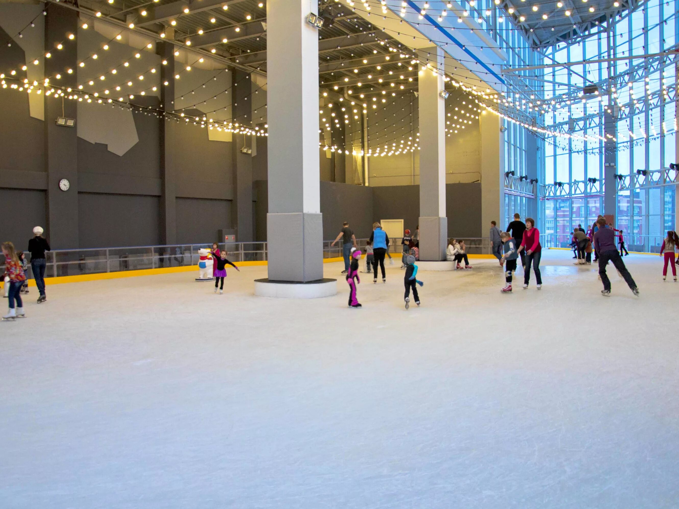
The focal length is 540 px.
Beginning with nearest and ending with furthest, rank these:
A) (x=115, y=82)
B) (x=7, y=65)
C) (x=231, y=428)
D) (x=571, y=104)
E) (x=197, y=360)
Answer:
(x=231, y=428) → (x=197, y=360) → (x=7, y=65) → (x=115, y=82) → (x=571, y=104)

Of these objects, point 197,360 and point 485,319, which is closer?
point 197,360

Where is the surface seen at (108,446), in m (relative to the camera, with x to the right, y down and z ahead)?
(-1.21, 1.01, 2.84)

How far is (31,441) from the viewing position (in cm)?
292

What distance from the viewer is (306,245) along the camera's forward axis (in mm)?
9538

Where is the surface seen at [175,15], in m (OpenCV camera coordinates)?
(-4.52, -6.57, 14.88)

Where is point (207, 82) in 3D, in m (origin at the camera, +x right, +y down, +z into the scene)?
(-4.69, -6.12, 19.18)

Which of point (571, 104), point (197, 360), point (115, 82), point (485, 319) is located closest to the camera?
point (197, 360)

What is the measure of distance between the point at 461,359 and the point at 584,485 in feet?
7.70

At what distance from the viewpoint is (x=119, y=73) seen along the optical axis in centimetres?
1623

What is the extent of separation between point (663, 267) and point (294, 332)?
11.5 metres

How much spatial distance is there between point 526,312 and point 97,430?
5729mm

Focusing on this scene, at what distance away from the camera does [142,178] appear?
17.0 m

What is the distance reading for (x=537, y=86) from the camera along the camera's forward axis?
25.4m

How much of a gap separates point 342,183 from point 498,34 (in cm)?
888

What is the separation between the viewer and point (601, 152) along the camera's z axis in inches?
976

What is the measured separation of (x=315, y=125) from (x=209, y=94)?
1093 cm

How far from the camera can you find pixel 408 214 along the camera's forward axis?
25282 mm

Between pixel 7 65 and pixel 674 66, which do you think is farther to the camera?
pixel 674 66

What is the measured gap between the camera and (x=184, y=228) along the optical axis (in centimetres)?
1872

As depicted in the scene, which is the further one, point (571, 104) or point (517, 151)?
point (517, 151)

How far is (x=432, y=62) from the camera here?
1517cm

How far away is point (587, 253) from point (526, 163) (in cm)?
1397
